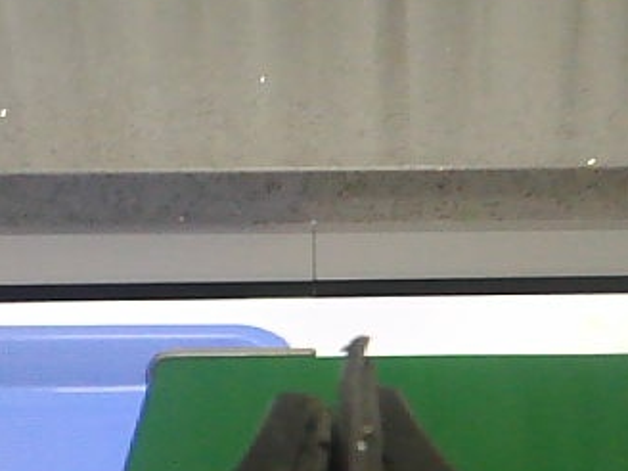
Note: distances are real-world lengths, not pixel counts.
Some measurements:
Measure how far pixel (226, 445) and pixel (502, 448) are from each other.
113 mm
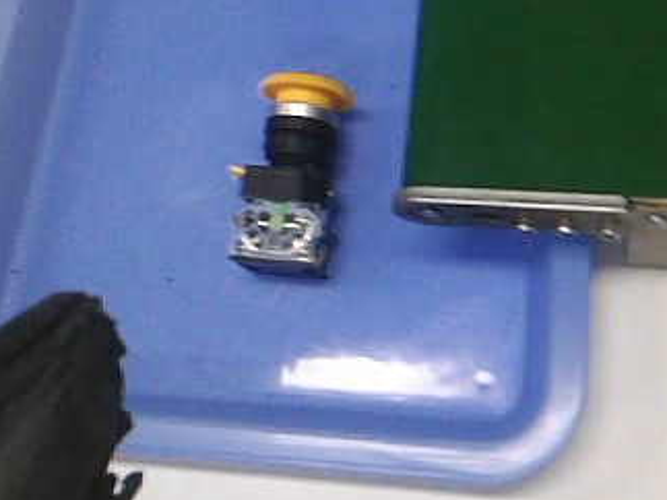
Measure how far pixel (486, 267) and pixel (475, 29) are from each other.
96 mm
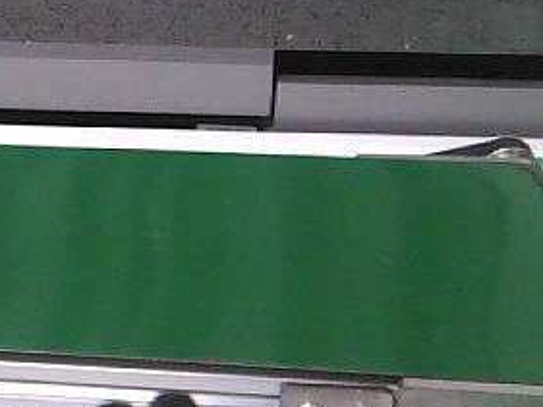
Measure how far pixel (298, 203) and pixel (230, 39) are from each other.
216 mm
